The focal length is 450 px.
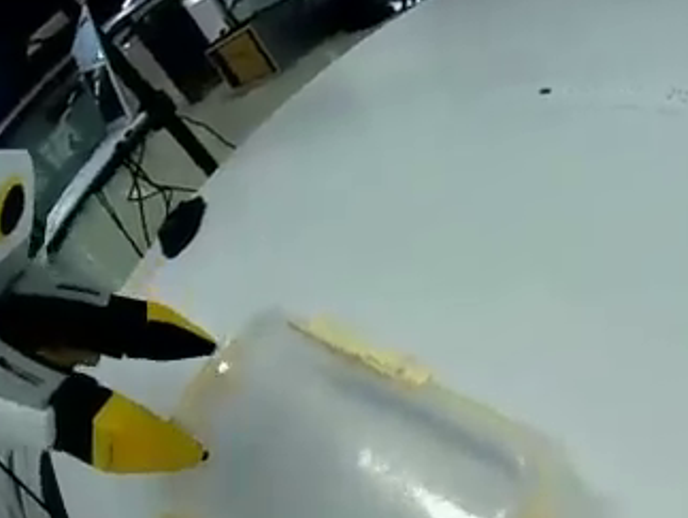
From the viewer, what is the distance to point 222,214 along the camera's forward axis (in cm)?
55.4

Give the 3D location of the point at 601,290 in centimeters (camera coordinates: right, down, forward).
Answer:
(13.7, 1.3, 21.2)

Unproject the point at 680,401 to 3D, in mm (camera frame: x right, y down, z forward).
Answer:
(148, 58, 150)

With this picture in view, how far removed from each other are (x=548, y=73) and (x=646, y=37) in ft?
0.469

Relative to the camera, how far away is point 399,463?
20.9 cm

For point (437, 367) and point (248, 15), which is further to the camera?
point (248, 15)

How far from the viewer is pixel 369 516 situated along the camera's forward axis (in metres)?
0.197

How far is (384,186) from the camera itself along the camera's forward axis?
391 millimetres

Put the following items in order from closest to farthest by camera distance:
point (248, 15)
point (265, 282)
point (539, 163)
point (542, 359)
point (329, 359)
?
point (542, 359) < point (329, 359) < point (539, 163) < point (265, 282) < point (248, 15)

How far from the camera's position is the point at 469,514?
0.562ft

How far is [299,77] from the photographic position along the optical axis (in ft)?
12.391

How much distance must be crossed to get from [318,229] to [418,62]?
1.092ft

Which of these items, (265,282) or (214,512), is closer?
(214,512)

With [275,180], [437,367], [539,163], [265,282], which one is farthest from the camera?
[275,180]

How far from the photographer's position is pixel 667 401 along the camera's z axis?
0.154 meters

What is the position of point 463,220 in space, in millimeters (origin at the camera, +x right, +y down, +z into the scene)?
(82, -28, 306)

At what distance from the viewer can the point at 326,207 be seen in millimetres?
417

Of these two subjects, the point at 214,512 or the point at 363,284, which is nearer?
the point at 214,512

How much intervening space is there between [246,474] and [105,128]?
81.8 centimetres

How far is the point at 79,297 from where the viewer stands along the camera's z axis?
216mm

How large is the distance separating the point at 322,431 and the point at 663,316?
201 mm

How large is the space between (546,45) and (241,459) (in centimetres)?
52.4

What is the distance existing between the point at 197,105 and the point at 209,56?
886mm
